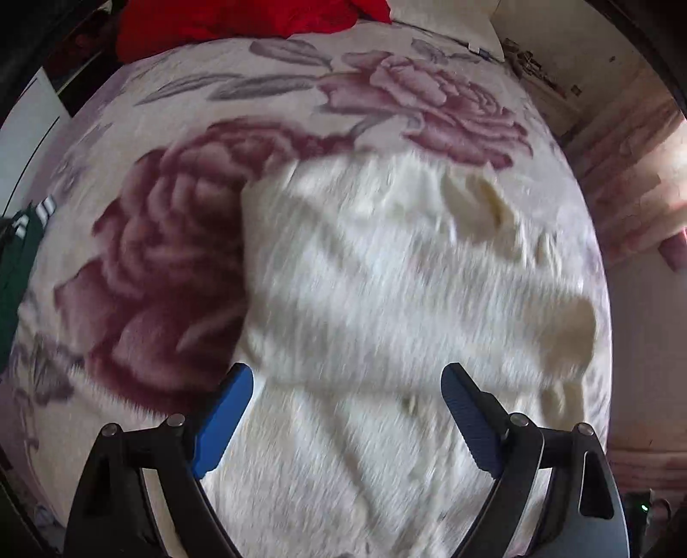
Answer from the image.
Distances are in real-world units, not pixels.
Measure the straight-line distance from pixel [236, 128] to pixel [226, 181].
about 4.0 in
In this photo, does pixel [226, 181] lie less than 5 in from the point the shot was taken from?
no
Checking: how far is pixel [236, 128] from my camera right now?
about 11.7 in
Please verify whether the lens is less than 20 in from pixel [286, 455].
yes
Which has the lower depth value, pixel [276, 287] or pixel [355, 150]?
pixel [276, 287]
